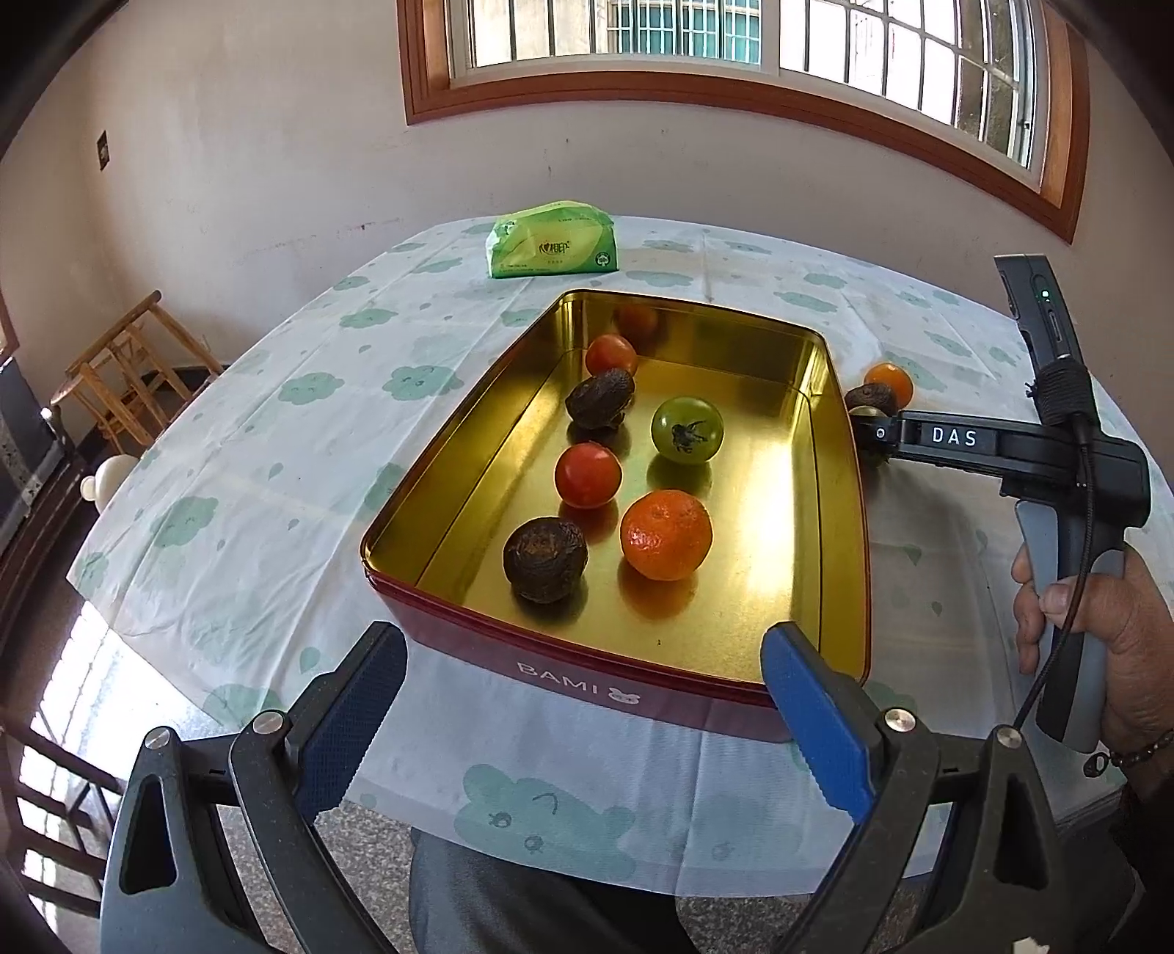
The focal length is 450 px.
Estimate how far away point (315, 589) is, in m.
0.19
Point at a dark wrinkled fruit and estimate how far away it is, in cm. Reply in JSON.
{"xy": [544, 558], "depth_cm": 17.5}
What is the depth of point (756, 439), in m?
0.25
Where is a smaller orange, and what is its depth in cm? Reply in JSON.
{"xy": [886, 372], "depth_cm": 26.2}
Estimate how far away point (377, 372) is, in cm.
31.7
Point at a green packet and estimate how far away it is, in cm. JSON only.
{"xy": [560, 236], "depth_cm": 40.8}
